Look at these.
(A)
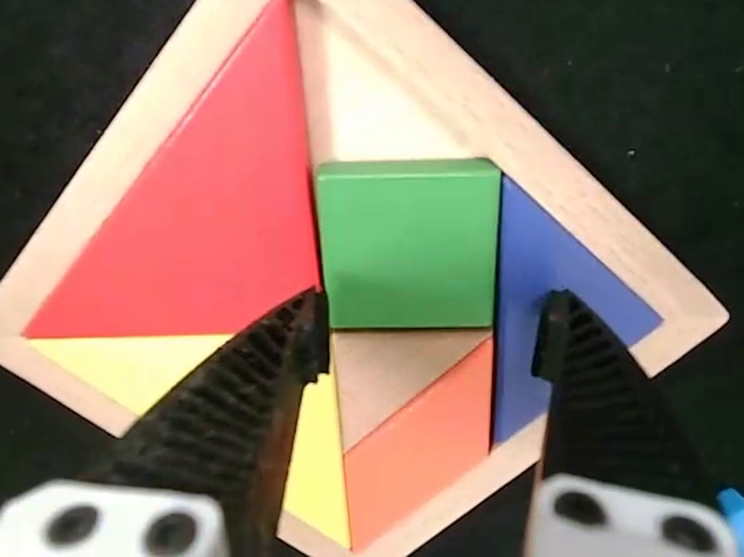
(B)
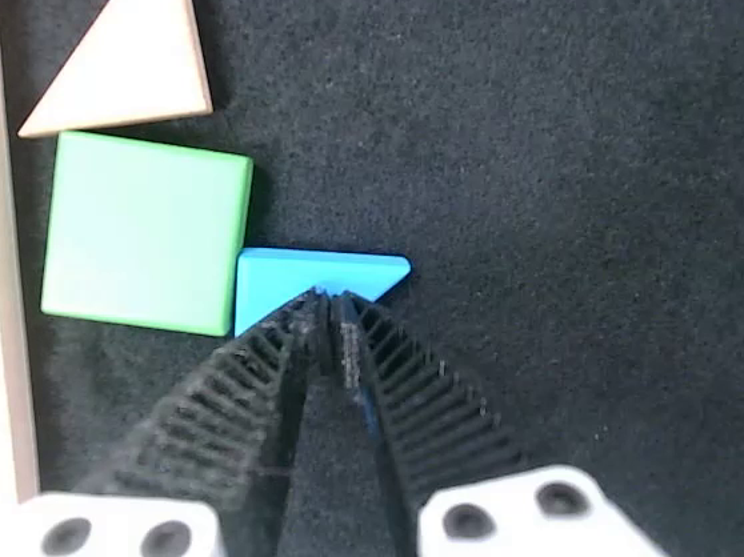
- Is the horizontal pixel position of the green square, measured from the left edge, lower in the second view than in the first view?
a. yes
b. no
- a.
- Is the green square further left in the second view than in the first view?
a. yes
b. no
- a.
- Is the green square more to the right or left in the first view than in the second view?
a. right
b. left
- a.
